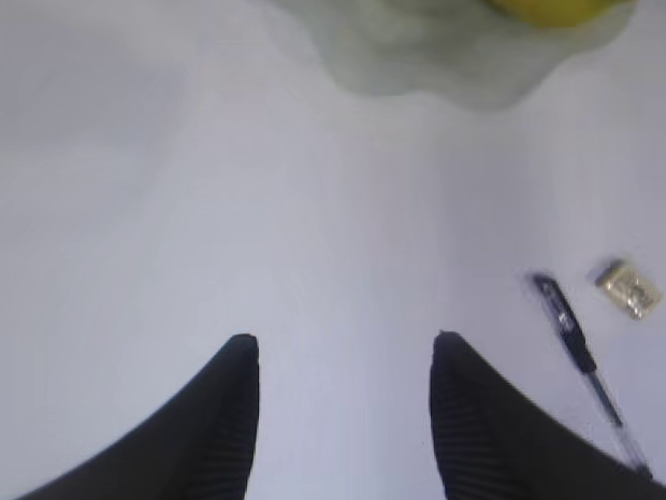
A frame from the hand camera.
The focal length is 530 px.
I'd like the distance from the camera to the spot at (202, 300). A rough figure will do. ~0.33 m.
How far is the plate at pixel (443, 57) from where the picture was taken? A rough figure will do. ~0.31 m.
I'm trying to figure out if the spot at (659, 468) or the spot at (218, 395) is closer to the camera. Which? The spot at (218, 395).
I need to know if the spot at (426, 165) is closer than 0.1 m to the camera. No.
